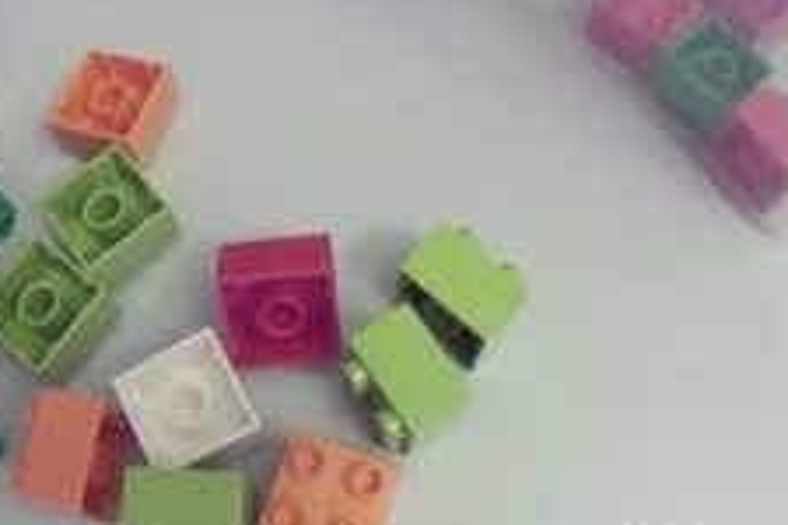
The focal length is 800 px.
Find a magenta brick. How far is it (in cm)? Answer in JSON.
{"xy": [646, 8], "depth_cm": 22.7}
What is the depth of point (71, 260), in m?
0.220
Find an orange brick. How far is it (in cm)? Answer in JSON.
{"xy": [327, 512], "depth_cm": 20.7}
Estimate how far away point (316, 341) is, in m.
0.227
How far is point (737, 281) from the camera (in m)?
0.252
